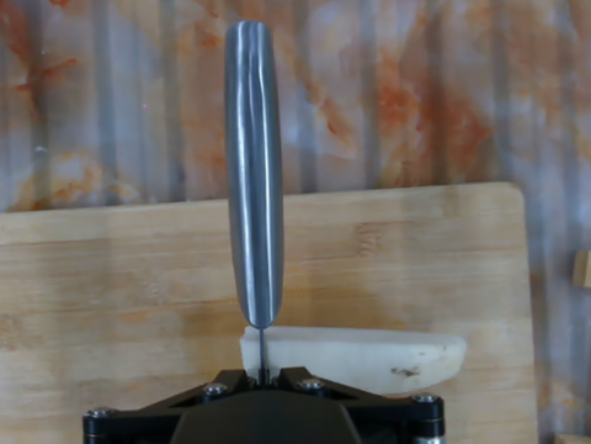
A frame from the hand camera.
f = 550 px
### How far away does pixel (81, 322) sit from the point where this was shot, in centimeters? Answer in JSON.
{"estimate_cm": 31.4}

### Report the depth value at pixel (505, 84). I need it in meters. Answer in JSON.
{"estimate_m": 0.349}

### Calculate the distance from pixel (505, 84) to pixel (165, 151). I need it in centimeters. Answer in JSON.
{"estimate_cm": 21.1}

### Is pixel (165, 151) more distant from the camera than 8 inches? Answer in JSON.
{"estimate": true}

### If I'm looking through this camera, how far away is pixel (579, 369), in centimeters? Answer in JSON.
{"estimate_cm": 35.1}

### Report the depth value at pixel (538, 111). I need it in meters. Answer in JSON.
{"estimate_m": 0.350}

